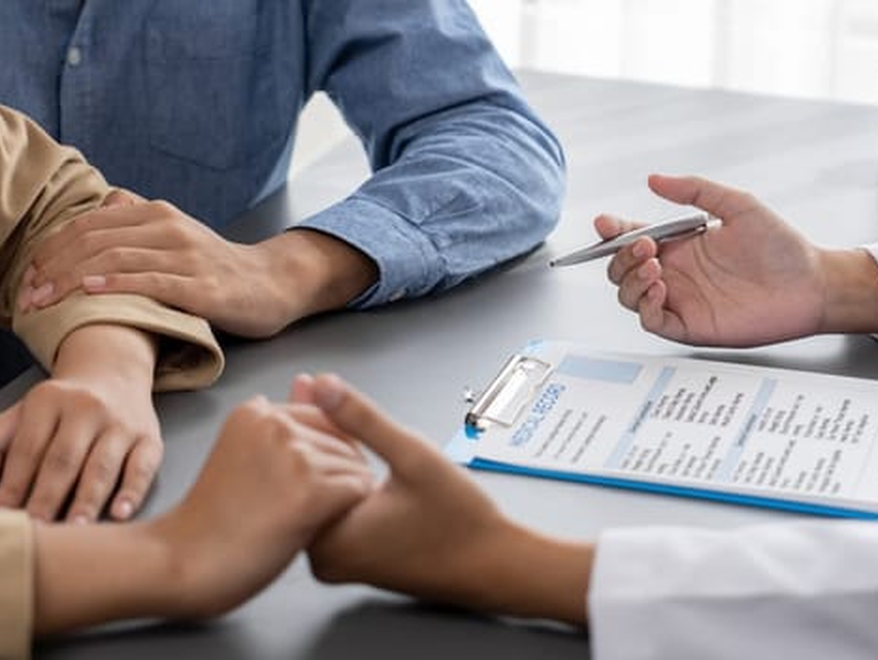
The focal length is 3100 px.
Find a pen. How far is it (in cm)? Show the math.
Location: (635, 234)
Edge pixels: (551, 263), (716, 219)
Apparent span = sqrt((716 - 551)**2 + (263 - 219)**2) = 171 px
Physical span ~ 9.8 cm
Depth = focal length * physical span / apparent span = 3100 * 9.8 / 171 = 177.7 cm
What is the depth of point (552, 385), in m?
1.647
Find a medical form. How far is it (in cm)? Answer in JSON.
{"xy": [754, 432], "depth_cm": 158.2}
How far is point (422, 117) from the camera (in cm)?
195.5
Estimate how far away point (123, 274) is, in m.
1.719
